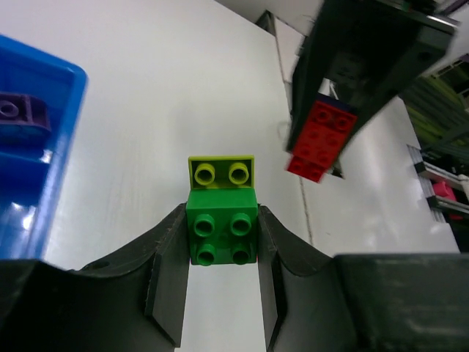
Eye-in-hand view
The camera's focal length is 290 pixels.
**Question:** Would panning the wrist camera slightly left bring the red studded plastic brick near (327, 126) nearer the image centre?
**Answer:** no

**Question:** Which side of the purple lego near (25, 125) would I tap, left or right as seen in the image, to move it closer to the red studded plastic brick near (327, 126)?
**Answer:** left

